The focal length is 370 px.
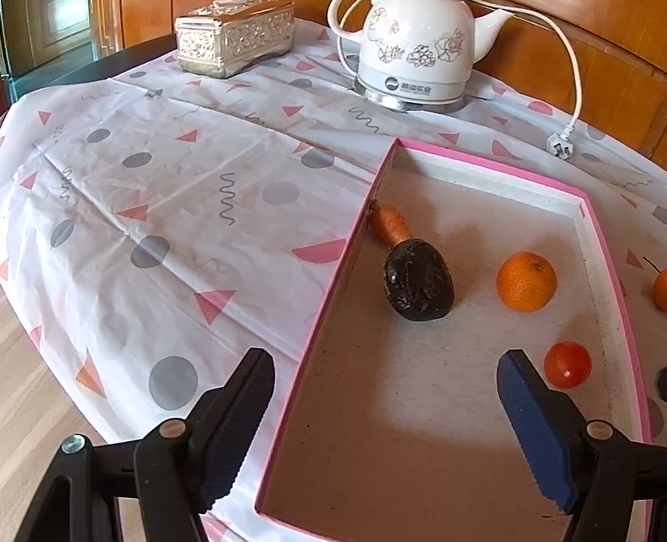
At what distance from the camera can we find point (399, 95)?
411 millimetres

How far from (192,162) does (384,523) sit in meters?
0.320

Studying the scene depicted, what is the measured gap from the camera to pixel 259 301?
0.220 meters

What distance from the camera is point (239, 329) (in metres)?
0.206

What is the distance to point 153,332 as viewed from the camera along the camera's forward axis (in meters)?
0.201

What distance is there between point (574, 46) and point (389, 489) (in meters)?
0.553

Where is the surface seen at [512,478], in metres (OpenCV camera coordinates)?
(0.085, 0.107, 0.150)

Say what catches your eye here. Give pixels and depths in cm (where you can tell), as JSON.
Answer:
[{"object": "table", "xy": [157, 194], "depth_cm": 28.5}, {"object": "pink tray", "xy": [624, 292]}]

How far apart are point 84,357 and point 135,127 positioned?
28.4 cm

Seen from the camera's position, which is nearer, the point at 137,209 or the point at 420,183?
the point at 137,209

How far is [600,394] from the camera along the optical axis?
0.581ft

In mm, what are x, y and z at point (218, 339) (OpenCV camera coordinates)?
(-65, 39, 200)

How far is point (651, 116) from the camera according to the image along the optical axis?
343 mm

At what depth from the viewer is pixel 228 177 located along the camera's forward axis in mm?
305

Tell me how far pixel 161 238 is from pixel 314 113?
0.760 feet

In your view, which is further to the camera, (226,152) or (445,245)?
(226,152)

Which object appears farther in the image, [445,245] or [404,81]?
[404,81]

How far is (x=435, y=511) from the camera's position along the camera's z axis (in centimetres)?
14.1
